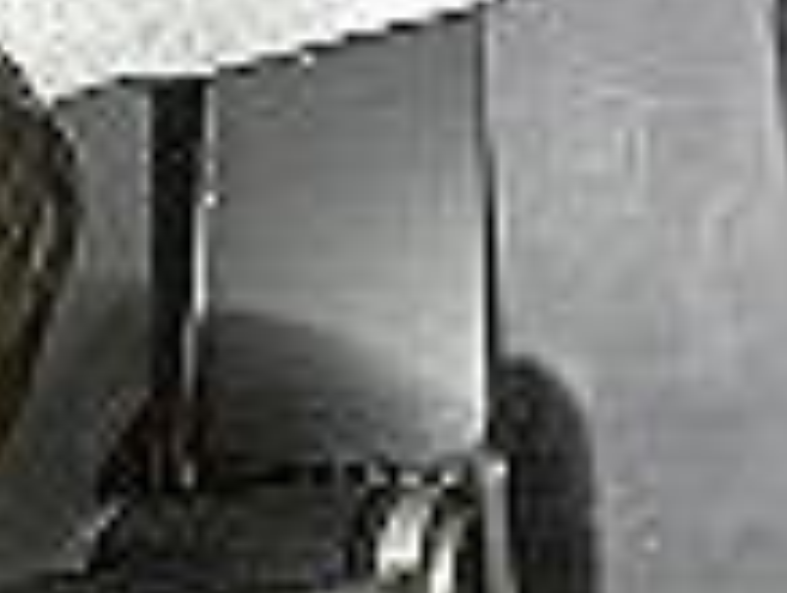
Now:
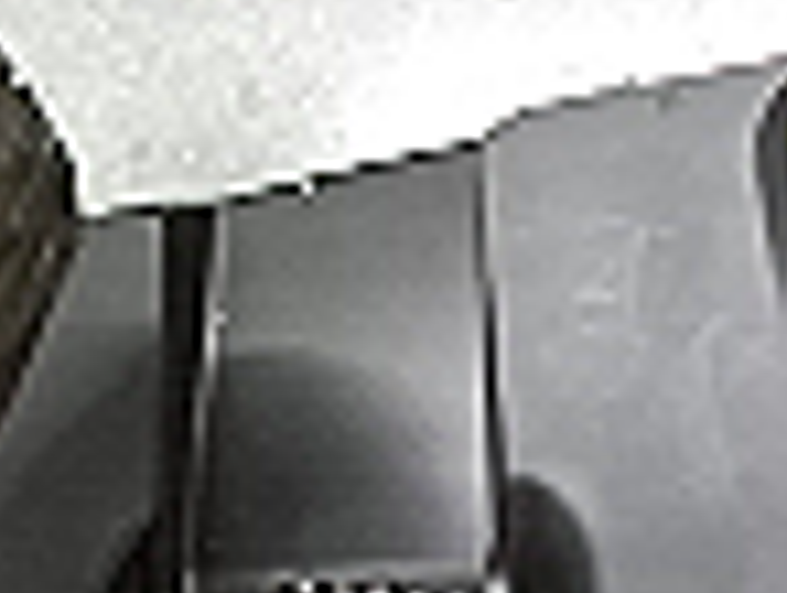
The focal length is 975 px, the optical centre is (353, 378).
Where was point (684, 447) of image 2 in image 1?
[684, 324]
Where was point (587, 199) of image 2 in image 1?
[592, 65]
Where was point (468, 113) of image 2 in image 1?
out of view
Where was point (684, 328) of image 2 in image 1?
[689, 201]
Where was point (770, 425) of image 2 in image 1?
[774, 301]
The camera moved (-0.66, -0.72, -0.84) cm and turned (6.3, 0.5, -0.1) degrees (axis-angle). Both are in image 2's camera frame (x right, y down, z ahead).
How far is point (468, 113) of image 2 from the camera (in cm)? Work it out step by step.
Same point in image 1: out of view, so can't triangulate
Depth ≈ 77.4 cm
